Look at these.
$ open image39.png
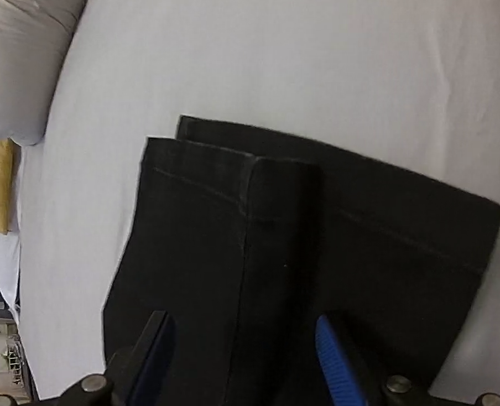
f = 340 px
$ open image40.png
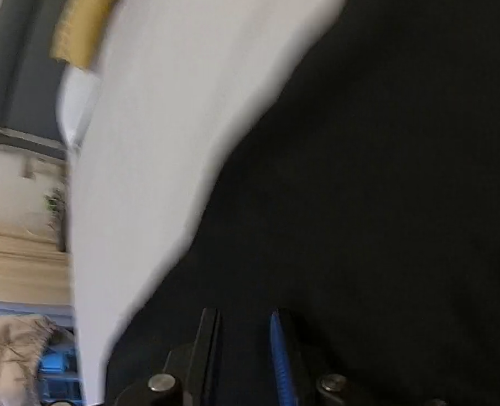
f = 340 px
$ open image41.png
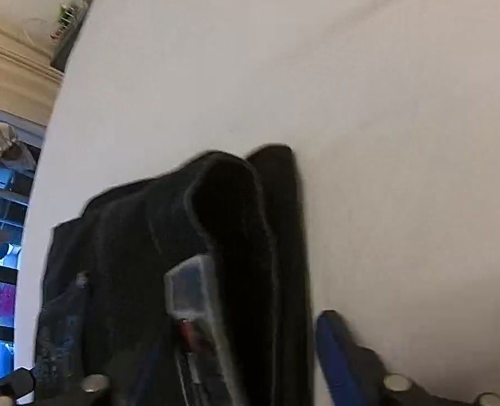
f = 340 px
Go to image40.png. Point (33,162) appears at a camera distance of one hundred sixty-eight centimetres.
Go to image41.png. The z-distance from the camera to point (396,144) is twelve centimetres.
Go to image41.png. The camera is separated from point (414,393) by seven centimetres.
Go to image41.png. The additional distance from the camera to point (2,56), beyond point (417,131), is one hundred thirteen centimetres.
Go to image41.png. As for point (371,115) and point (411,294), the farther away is point (371,115).
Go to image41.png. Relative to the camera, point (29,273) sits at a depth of forty-five centimetres.
